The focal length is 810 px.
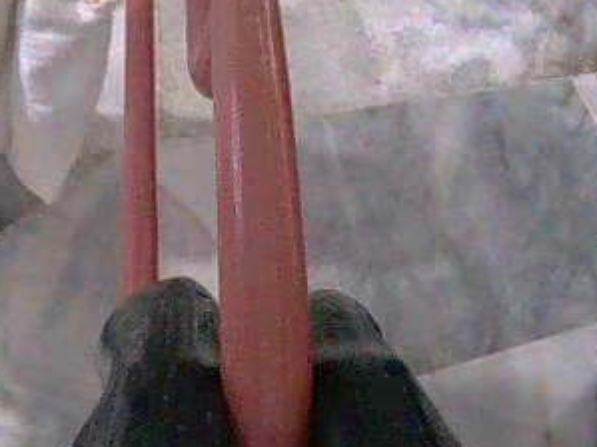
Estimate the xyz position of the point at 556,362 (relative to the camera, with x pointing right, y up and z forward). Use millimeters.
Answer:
(287, -159, 952)

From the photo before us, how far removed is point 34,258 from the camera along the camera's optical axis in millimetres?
709

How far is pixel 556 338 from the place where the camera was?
0.960 metres

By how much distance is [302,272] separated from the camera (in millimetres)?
76

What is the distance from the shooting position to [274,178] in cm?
7.8

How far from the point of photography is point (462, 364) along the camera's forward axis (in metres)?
0.898

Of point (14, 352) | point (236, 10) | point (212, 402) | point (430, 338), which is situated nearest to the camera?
point (212, 402)

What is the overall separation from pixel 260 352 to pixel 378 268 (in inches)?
32.22

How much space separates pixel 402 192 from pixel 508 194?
0.140 meters

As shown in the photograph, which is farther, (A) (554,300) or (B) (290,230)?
(A) (554,300)

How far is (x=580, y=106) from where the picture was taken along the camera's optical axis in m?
1.056

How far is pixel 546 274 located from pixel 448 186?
0.155m

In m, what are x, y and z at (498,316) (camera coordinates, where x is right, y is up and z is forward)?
(0.218, -0.105, 0.933)

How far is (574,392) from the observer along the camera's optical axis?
953 mm

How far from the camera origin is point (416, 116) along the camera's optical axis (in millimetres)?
951

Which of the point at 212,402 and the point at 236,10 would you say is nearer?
the point at 212,402

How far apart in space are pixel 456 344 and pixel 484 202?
16.9cm

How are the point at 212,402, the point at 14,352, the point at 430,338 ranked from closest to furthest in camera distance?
the point at 212,402 < the point at 14,352 < the point at 430,338

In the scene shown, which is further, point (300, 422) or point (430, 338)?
point (430, 338)

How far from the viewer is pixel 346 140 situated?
90.4 centimetres

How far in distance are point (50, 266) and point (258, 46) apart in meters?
0.667

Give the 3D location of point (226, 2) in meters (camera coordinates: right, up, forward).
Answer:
(-0.008, 0.024, 0.090)

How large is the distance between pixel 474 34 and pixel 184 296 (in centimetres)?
98.2
